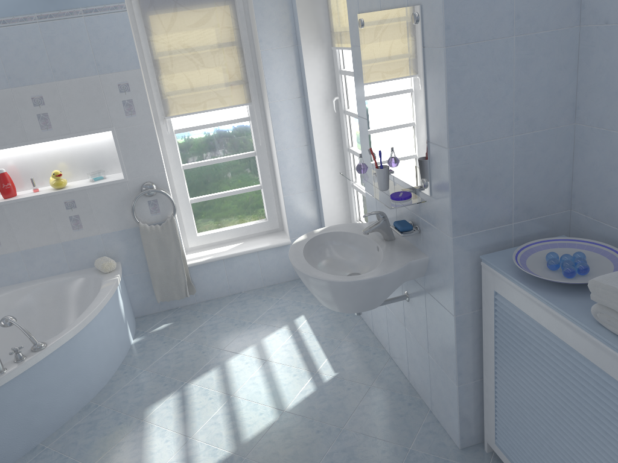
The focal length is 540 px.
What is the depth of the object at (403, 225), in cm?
224.7
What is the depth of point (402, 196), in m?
2.087
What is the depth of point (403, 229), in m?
2.238
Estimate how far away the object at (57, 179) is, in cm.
347.6
